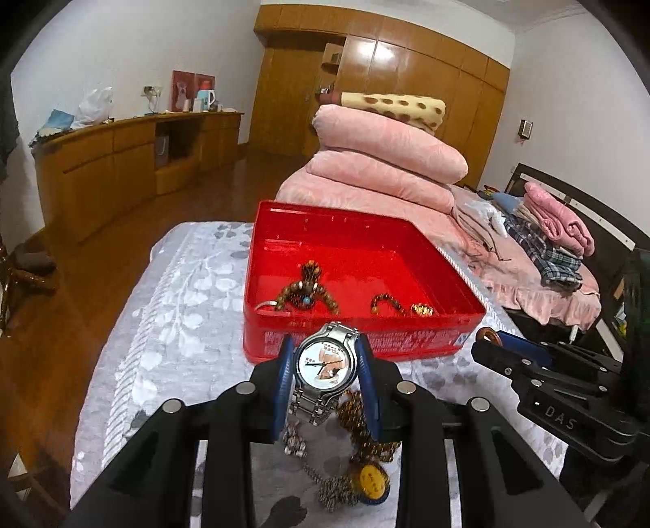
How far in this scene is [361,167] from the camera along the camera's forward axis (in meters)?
0.888

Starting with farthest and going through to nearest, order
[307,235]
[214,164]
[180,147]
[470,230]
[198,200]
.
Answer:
[214,164] → [180,147] → [198,200] → [470,230] → [307,235]

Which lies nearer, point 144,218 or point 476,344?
point 476,344

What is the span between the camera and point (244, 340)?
20.0 centimetres

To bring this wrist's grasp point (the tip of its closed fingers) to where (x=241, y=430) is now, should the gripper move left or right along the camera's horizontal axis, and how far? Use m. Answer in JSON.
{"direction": "left", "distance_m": 0.022}

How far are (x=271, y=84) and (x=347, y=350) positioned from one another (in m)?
4.156

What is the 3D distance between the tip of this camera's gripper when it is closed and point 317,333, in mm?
20

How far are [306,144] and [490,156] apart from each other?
270.4 centimetres

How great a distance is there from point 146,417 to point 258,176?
2.483 metres

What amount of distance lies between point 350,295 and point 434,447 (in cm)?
27.1

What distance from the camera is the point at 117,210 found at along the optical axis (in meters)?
1.096

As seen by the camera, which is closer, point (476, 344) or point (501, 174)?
point (476, 344)

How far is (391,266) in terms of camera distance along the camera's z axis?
1.313ft

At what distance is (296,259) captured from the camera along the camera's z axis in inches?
14.03

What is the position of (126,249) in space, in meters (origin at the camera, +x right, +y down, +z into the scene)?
(-1.030, -0.138, 0.982)

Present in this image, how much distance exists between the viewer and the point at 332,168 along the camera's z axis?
2.980ft

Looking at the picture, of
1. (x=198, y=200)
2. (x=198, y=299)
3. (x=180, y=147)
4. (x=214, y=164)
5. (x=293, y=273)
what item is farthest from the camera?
(x=214, y=164)

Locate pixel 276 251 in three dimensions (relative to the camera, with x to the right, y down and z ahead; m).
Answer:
(-0.071, -0.037, 0.362)

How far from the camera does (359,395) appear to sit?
19.0 cm

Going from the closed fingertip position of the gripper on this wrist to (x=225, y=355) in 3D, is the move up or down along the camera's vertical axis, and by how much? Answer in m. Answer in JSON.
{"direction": "down", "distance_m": 0.037}

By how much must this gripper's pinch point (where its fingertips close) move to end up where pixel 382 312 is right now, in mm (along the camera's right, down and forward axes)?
(71, 10, 168)

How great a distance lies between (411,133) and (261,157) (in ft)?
9.013

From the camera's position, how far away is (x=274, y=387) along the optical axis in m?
0.078

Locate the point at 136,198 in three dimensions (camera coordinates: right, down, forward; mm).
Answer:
(-1247, -516, 1239)

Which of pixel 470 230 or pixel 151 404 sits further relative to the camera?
pixel 470 230

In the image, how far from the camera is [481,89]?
7.042 ft

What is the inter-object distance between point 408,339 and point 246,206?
164.5 cm
